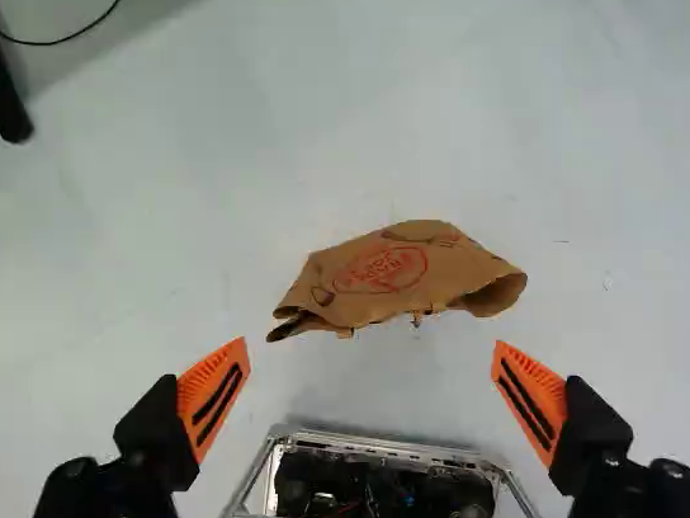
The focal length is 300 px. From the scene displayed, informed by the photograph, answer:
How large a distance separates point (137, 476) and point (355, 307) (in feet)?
1.170

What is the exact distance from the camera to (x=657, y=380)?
655 millimetres

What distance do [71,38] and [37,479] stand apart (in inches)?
44.80

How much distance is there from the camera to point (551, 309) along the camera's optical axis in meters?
0.685

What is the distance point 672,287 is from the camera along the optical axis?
65.3 cm

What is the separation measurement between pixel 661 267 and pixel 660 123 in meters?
0.342

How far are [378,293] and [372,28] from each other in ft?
2.129

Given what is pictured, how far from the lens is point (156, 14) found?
31.23 inches

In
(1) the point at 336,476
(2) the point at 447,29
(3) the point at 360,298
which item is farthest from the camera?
(2) the point at 447,29

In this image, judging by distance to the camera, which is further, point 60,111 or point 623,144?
point 60,111

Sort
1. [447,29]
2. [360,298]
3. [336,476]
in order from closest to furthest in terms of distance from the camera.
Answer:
[360,298]
[336,476]
[447,29]

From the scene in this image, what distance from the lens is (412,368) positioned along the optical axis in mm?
722

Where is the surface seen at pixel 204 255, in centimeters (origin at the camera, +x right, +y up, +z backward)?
(-34.0, 0.5, -77.3)

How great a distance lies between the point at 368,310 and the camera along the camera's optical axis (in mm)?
437

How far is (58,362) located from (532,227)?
4.014ft

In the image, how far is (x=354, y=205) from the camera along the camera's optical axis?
0.739 m

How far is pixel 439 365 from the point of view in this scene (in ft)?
2.347

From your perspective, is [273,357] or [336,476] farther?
[273,357]

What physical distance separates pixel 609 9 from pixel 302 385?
1167 millimetres

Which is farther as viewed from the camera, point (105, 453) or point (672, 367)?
point (105, 453)

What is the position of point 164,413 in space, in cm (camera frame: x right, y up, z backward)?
(-7.0, -6.0, -11.9)

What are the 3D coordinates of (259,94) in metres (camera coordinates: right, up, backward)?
(-0.200, 0.385, -0.765)

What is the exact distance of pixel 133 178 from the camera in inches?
31.18
